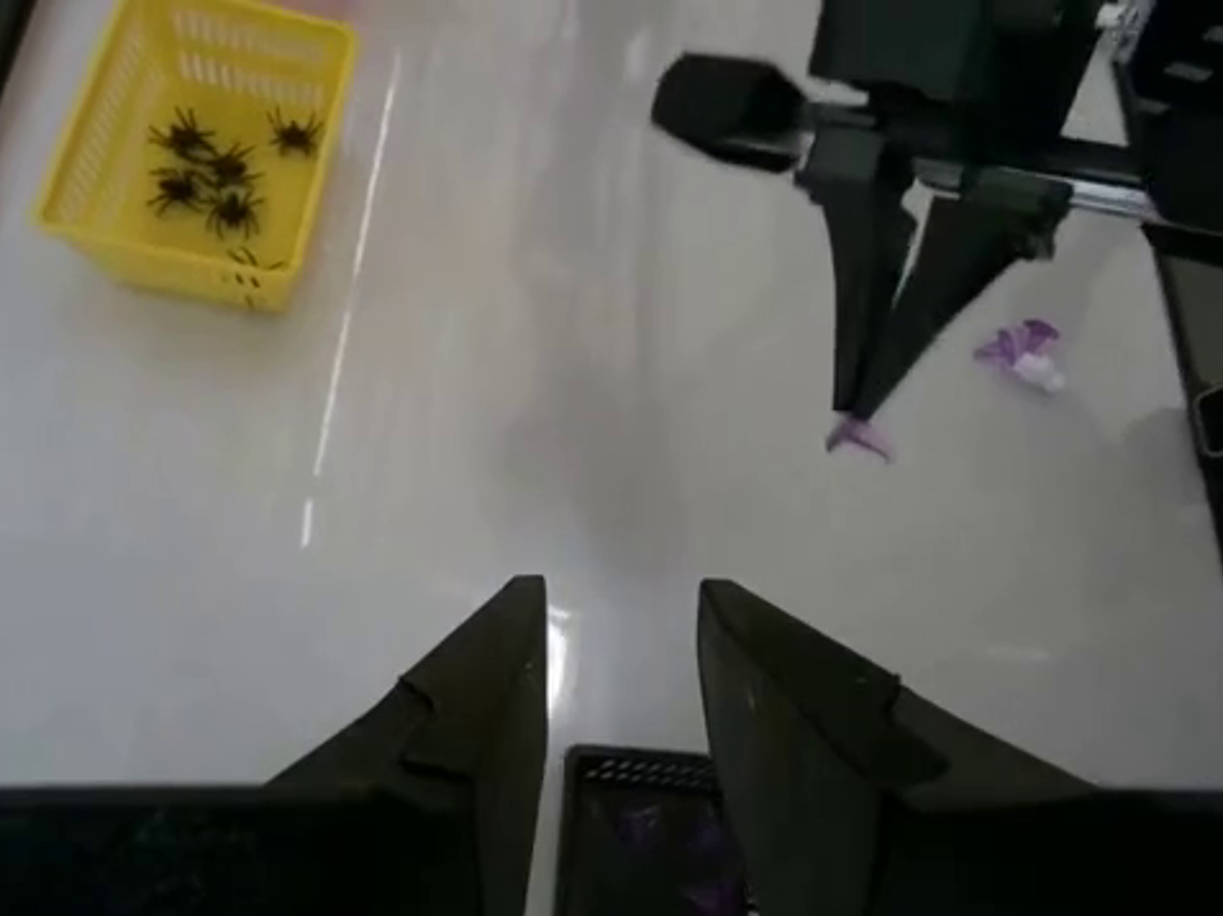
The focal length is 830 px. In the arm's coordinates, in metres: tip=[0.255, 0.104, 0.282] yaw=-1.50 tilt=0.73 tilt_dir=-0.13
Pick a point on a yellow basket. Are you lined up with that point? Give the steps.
Yellow basket: pixel (239, 62)
Spot straight below the gripper: (463, 737)
Offset right in the image ≈ -0.133 m
Offset up in the image ≈ 0.337 m
Image right, in the arm's axes = (cos(yaw), sin(yaw)) = (cos(-1.50), sin(-1.50)) = (0.071, -0.997)
Image up, in the arm's axes = (-sin(yaw), cos(yaw)) = (0.997, 0.071)
Move = offset right × image right + offset up × image up = -0.133 × (0.071, -0.997) + 0.337 × (0.997, 0.071) = (0.327, 0.157) m
New position = tip + move = (0.255, 0.104) + (0.327, 0.157) = (0.582, 0.261) m
Length of the move = √(0.327² + 0.157²) = 0.363 m
Lined up (within 0.02 m)? 0.363 ≥ 0.02, so no
